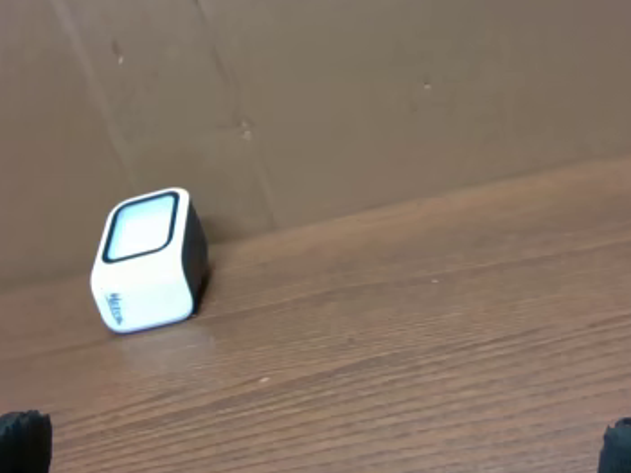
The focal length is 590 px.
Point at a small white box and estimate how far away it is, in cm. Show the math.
Pixel: (148, 272)
Edges: (93, 274), (206, 246)
Apparent size = sqrt((206 - 93)^2 + (274 - 246)^2) = 116 px
True size ≈ 11.1 cm
Depth = focal length * true size / apparent size = 590 * 11.1 / 116 = 56.5 cm
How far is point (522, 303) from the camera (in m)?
0.425
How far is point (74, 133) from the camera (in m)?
0.648
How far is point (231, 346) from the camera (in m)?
0.483
